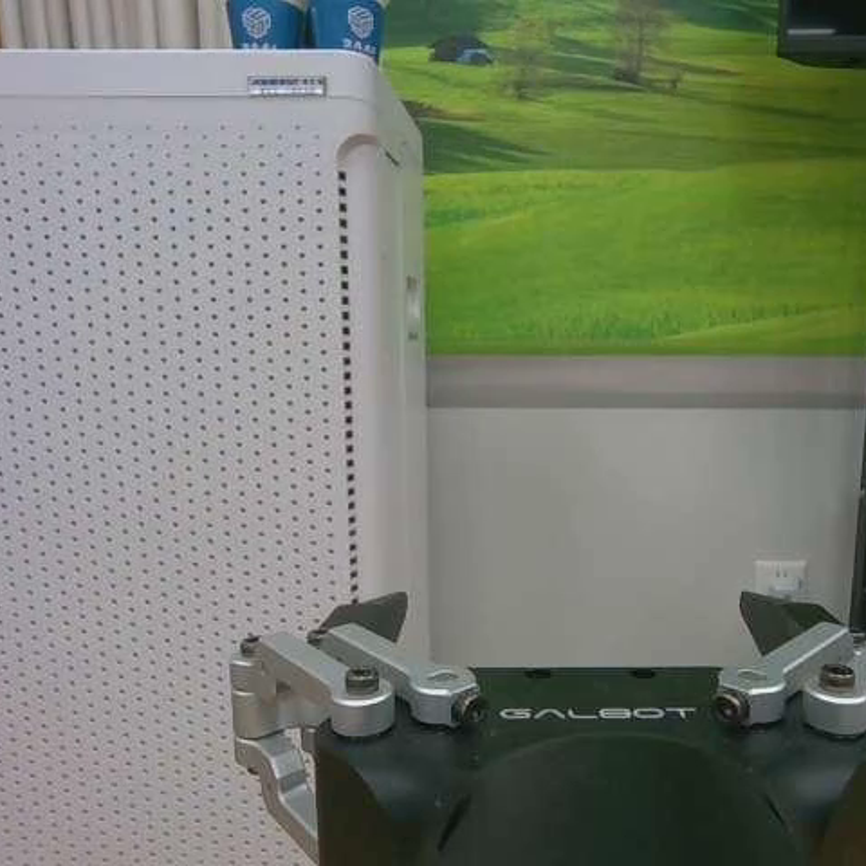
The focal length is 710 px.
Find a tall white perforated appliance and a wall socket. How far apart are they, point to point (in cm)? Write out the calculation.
Tall white perforated appliance: at (193, 468), depth ≈ 68.9 cm
Wall socket: at (778, 576), depth ≈ 119.8 cm
Gap across the image ≈ 76.6 cm
Depth gap = 119.8 - 68.9 = 50.9 cm
Total distance = sqrt(gap across the image^2 + depth gap^2) = sqrt(76.6^2 + 50.9^2) = 92.0 cm
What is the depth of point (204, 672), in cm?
72.3
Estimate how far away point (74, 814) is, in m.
0.752
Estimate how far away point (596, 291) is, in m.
1.137
